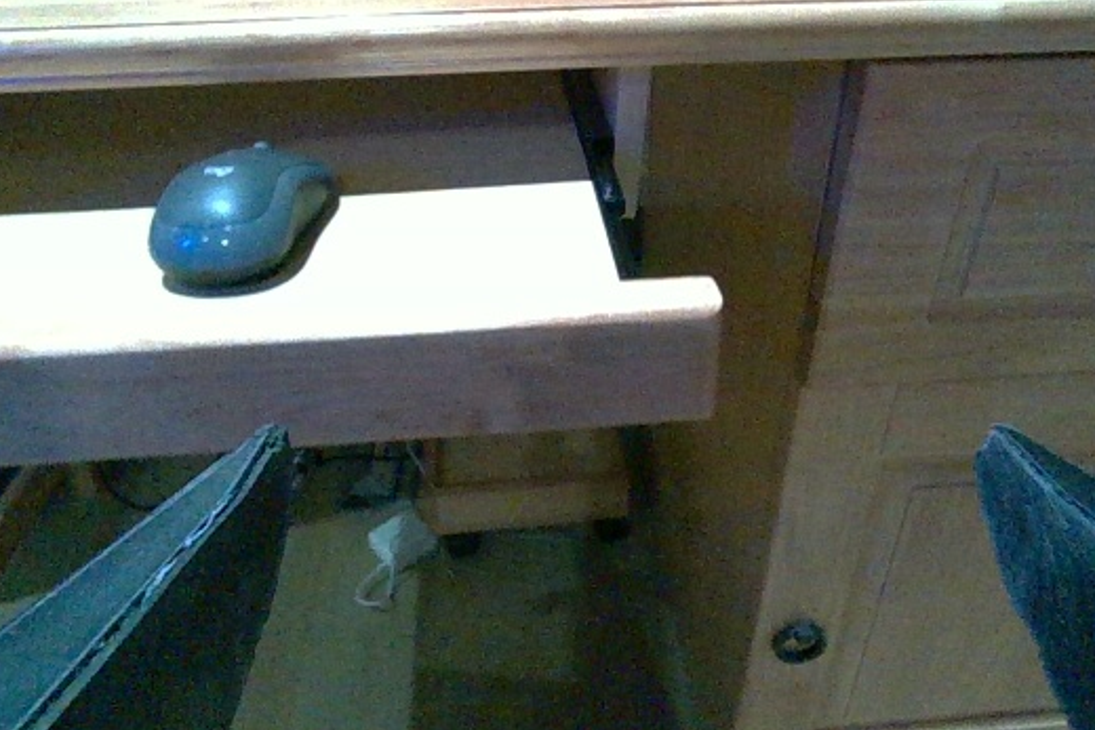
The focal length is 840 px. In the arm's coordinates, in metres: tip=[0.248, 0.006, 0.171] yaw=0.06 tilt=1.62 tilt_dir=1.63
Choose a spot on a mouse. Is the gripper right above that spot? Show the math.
Mouse: pixel (236, 209)
Where the gripper would land: (623, 576)
Offset right in the picture: about -0.119 m
Offset up in the picture: about 0.183 m
Picture right, in the arm's axes = (cos(yaw), sin(yaw)) = (cos(0.06), sin(0.06)) = (0.998, 0.060)
Picture up, in the arm's axes = (-sin(yaw), cos(yaw)) = (-0.060, 0.998)
Move = offset right * picture right + offset up * picture up = -0.119 * (0.998, 0.060) + 0.183 * (-0.060, 0.998) = (-0.130, 0.175) m
Target = tip + move = (0.248, 0.006) + (-0.130, 0.175) = (0.118, 0.181) m
Length of the move = sqrt((-0.130)^2 + 0.175^2) = 0.218 m
Lined up (within 0.02 m)? 0.218 >= 0.02, so no
